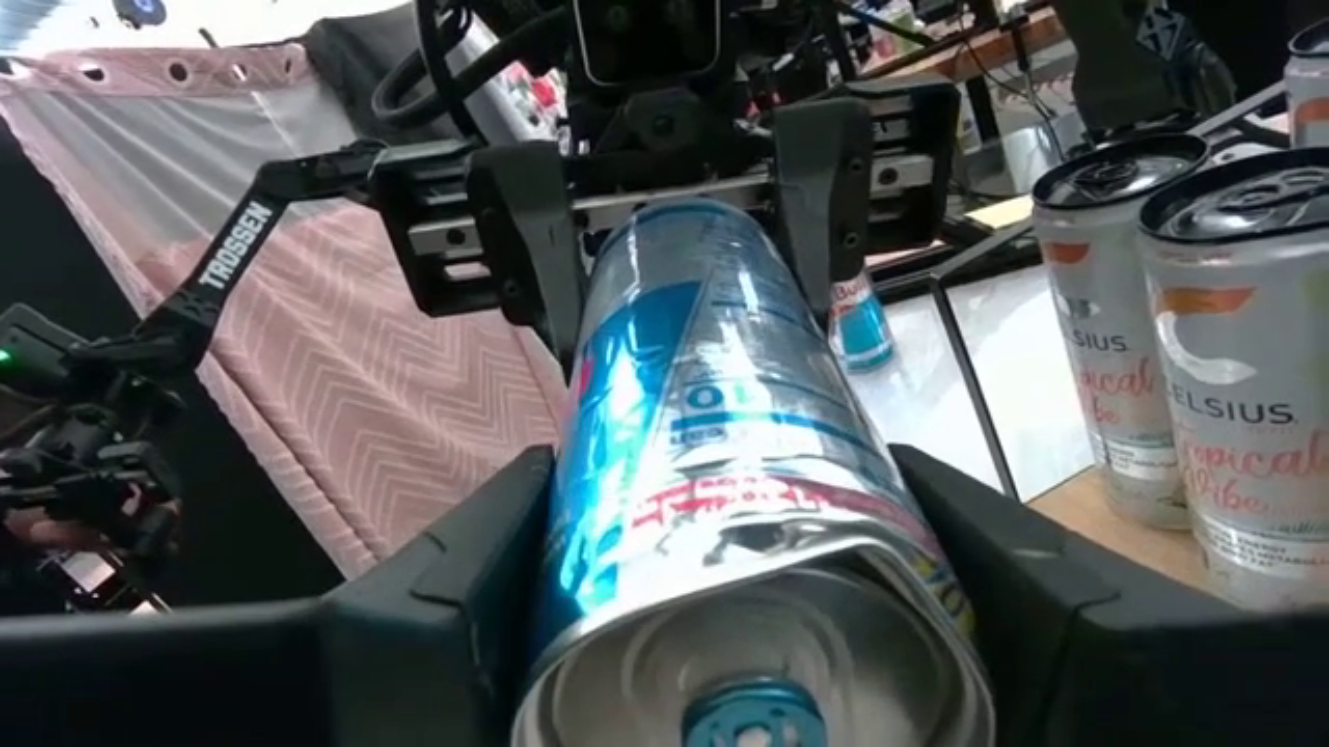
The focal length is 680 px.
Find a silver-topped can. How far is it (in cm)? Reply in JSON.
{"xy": [1091, 194], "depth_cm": 24.4}
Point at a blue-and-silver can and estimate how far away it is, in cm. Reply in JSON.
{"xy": [754, 621], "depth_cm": 6.8}
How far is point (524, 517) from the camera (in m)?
0.079
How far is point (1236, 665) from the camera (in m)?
0.046
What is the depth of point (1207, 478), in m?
0.227
